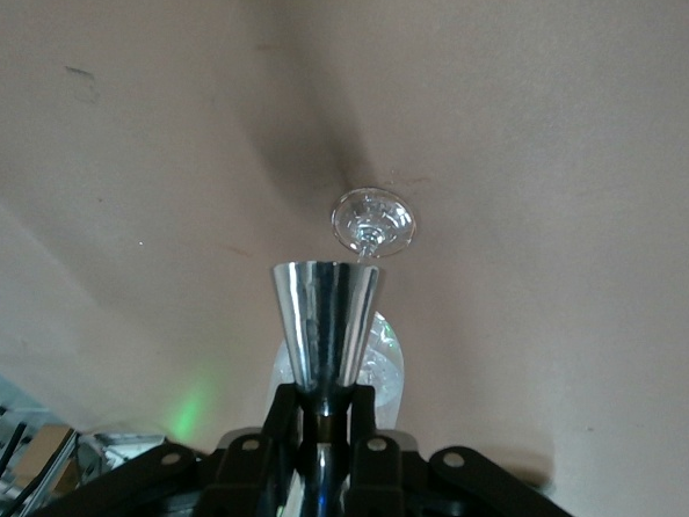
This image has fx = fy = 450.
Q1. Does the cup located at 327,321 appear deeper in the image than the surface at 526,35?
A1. no

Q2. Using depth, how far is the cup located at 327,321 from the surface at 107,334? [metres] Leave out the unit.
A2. 0.519

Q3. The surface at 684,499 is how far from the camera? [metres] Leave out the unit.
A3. 0.594

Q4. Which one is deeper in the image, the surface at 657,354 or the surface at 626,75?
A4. surface at 657,354

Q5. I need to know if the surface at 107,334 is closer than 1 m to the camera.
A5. yes

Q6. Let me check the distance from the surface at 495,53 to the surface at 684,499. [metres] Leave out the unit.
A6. 0.668

